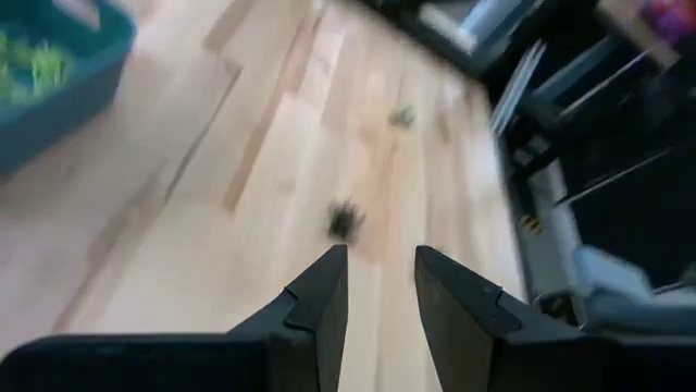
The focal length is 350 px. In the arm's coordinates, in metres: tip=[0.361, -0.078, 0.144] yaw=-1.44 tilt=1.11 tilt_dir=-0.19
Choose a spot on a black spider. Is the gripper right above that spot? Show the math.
Black spider: at (344, 221)
Going straight down, the gripper lands at: (238, 362)
Error right in the image ≈ 0.066 m
Error up in the image ≈ 0.120 m
Image right, in the arm's axes = (cos(yaw), sin(yaw)) = (cos(-1.44), sin(-1.44)) = (0.130, -0.991)
Image up, in the arm's axes = (-sin(yaw), cos(yaw)) = (0.991, 0.130)
Move = error right · image right + error up · image up = 0.066 · (0.130, -0.991) + 0.120 · (0.991, 0.130) = (0.128, -0.050) m
New position = tip + move = (0.361, -0.078) + (0.128, -0.050) = (0.489, -0.128) m
Length of the move = √(0.128² + (-0.050)²) = 0.137 m
Lined up (within 0.02 m)? 0.137 ≥ 0.02, so no
